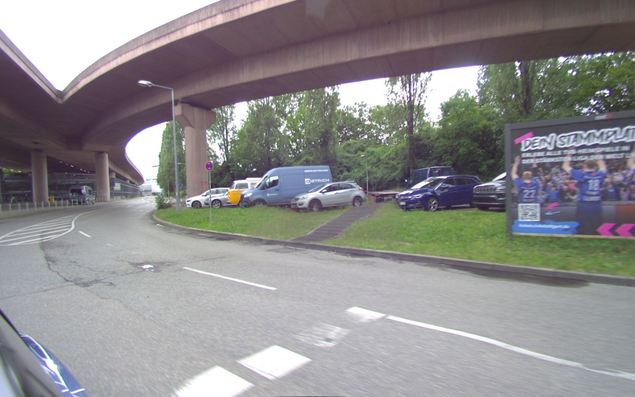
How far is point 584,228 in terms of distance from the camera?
7.49 m

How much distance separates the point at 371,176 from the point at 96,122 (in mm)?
37548

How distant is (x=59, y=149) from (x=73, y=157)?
12.3 meters

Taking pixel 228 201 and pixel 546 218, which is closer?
pixel 546 218

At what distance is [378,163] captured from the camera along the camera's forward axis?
131ft

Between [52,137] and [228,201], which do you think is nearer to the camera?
[228,201]

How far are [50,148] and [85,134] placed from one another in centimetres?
925

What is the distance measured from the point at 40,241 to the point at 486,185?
673 inches

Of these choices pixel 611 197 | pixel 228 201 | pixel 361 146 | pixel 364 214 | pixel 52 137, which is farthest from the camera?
pixel 52 137

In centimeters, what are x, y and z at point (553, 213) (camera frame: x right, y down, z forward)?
(570, 38, 783)

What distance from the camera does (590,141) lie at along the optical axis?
24.2 ft

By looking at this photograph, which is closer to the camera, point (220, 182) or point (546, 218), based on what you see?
point (546, 218)

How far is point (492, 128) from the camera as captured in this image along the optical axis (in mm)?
28832

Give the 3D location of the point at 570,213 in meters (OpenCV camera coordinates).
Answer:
(5.96, 0.36, 7.63)

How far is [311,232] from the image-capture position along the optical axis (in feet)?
35.8

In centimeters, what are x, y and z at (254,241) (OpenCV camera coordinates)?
(-202, 150, 1154)

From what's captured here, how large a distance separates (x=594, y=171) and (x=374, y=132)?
44226mm

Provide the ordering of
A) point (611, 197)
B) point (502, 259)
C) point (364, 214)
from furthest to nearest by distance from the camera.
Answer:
point (364, 214) → point (611, 197) → point (502, 259)

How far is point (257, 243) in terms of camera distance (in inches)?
434

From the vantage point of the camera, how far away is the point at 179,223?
1709cm

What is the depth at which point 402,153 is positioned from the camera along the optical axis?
3843 centimetres

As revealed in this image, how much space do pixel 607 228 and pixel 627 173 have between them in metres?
1.22

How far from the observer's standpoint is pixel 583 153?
7447mm
